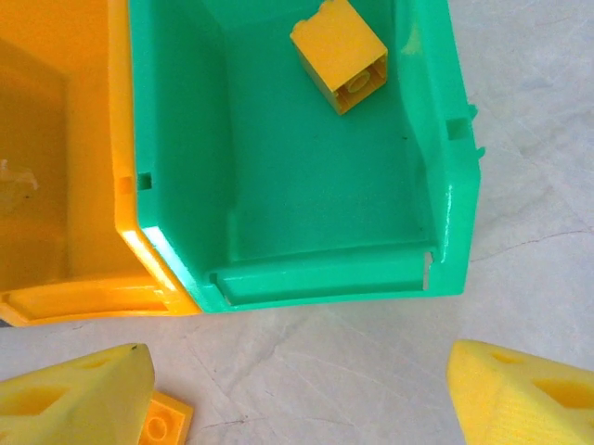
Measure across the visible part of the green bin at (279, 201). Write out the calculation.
Actual size: about 12.1 cm
Opposite edges: (136, 157), (475, 145)
Apparent size = sqrt((475 - 136)^2 + (157 - 145)^2) = 339 px
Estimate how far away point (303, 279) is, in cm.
15.9
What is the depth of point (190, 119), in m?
0.169
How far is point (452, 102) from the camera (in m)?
0.116
